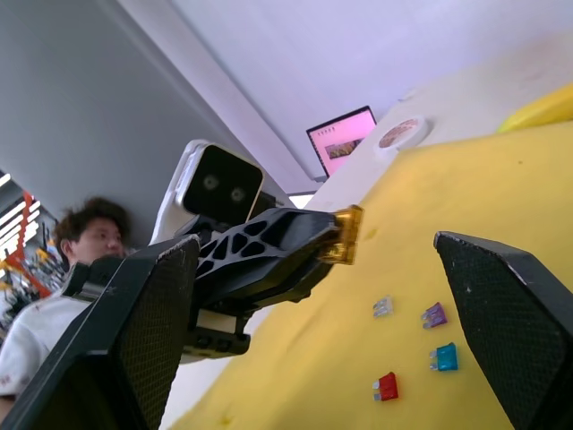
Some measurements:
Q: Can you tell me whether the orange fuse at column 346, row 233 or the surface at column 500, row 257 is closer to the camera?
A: surface at column 500, row 257
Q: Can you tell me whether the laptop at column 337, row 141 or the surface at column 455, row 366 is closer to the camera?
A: surface at column 455, row 366
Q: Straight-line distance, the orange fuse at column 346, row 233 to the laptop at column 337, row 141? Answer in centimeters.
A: 113.2
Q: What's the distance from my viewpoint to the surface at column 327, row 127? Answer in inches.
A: 47.4
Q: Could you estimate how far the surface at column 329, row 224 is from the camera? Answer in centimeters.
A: 11.0
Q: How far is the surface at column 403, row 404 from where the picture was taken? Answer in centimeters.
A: 24.0
